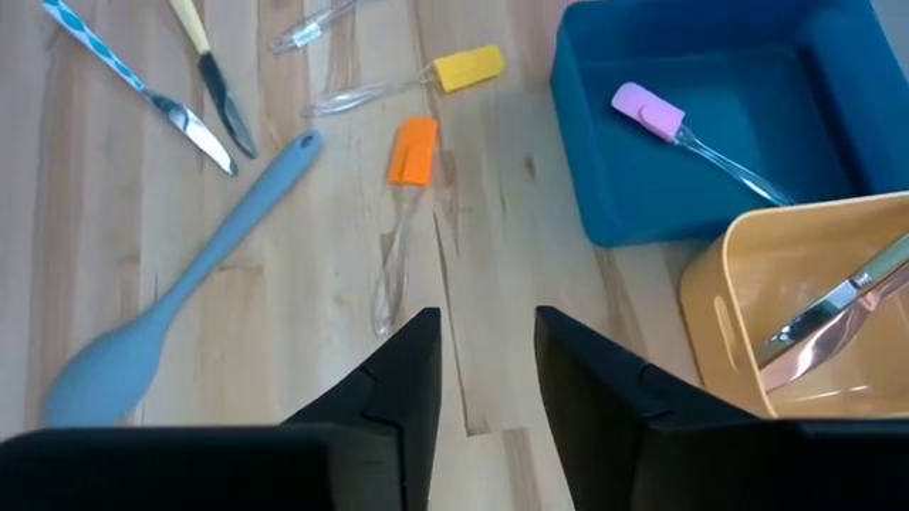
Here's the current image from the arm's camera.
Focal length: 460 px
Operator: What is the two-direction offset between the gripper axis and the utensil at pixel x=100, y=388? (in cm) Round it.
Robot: It's 25 cm left and 14 cm down in the gripper's frame.
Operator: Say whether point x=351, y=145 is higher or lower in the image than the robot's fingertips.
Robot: Point x=351, y=145 is higher in the image.
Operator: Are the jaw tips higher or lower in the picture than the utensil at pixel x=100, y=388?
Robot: The jaw tips are higher in the picture.
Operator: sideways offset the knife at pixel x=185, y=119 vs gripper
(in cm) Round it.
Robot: My estimate is 23 cm left.
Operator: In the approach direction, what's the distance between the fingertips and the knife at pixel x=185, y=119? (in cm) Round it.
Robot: I'd say 29 cm.
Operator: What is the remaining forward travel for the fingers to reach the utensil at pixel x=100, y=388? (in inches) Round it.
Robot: 6 in ahead.
